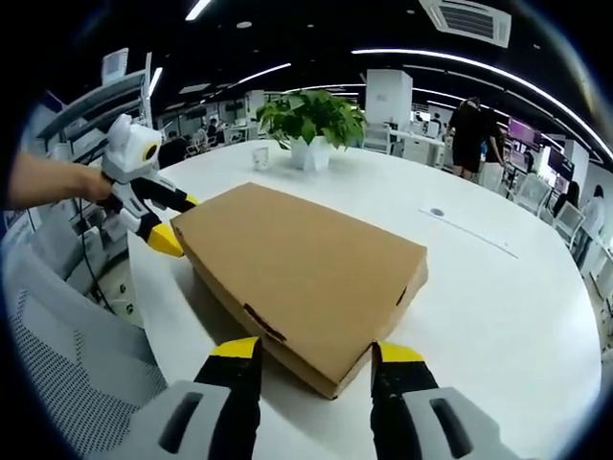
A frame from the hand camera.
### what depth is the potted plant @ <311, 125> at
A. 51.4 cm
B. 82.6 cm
A

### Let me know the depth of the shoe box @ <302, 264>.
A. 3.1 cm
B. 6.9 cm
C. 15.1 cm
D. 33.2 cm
C

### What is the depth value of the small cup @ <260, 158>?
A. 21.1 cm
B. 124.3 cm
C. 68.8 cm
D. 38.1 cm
C

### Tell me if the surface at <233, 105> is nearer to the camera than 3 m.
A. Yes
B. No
B

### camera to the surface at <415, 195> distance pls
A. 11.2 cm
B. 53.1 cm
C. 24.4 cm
B

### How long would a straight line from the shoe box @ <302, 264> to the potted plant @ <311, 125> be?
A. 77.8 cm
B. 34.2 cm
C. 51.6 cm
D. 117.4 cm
C

